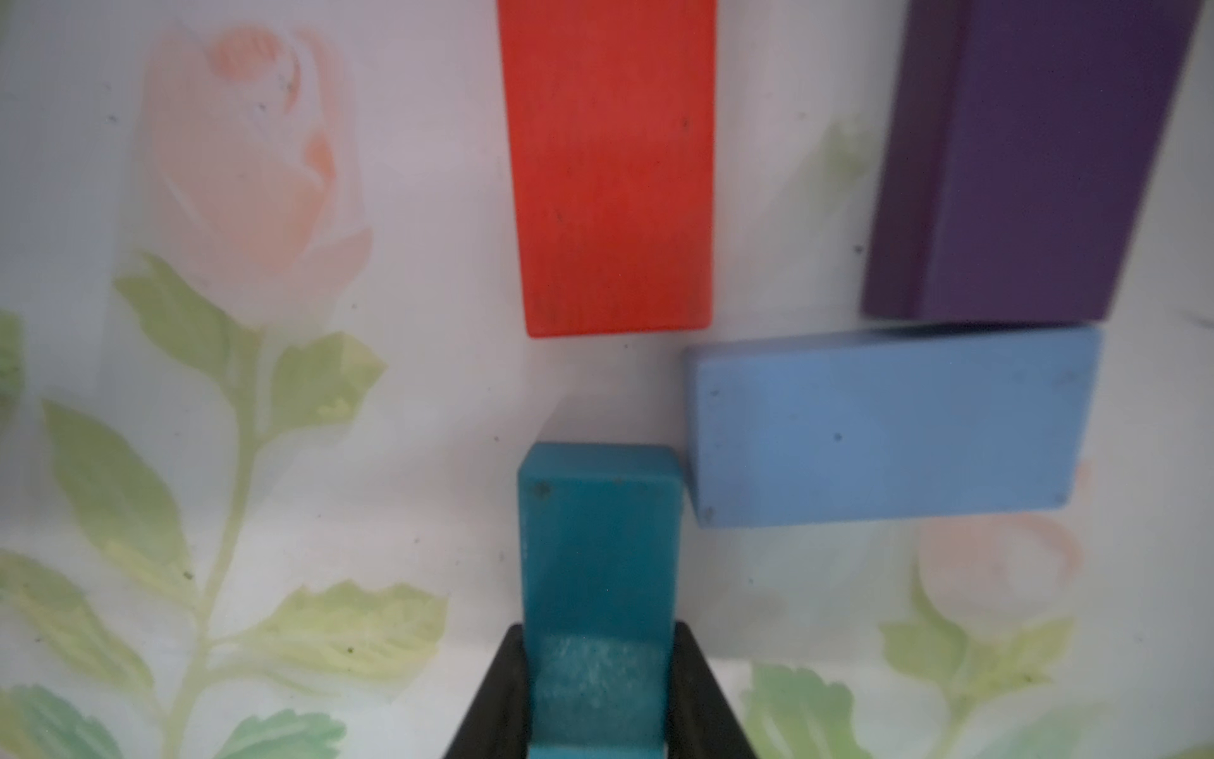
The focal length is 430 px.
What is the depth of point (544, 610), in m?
0.08
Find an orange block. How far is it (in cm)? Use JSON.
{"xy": [609, 67], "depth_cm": 5.5}
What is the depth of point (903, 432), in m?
0.07
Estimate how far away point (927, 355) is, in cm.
6.5
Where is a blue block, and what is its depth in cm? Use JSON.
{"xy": [929, 420], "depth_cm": 6.8}
